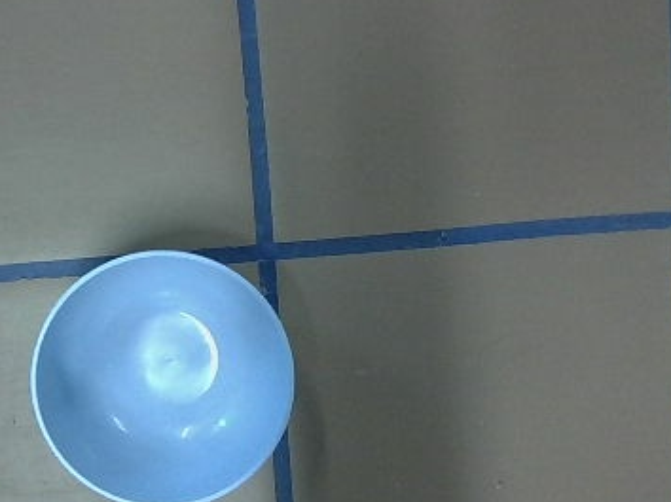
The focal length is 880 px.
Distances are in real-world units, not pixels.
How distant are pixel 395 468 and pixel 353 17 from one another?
0.855 feet

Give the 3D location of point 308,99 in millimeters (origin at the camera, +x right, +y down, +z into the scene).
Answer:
(-16, -85, 495)

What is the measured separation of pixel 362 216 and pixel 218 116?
100 mm

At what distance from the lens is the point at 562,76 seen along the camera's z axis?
0.513 m

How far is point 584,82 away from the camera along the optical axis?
51.5 centimetres

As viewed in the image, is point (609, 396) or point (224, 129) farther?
point (609, 396)

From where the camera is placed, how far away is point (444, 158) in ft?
1.668

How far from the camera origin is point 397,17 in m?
0.497

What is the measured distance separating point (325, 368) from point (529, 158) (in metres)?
0.168

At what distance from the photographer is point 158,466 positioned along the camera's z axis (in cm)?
47.2

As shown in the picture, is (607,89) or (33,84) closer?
(33,84)

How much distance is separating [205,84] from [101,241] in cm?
10.6

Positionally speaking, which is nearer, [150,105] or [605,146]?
[150,105]

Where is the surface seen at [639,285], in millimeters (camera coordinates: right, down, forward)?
(175, 20, 530)

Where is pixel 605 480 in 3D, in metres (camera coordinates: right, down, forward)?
(0.158, 0.136, 0.539)

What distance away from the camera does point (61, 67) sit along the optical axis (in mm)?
474

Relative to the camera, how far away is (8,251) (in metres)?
0.480

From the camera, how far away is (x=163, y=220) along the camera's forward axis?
0.491 meters

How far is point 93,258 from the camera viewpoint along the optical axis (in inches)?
19.21

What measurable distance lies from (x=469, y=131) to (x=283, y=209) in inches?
4.49

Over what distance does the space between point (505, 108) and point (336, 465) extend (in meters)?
0.227
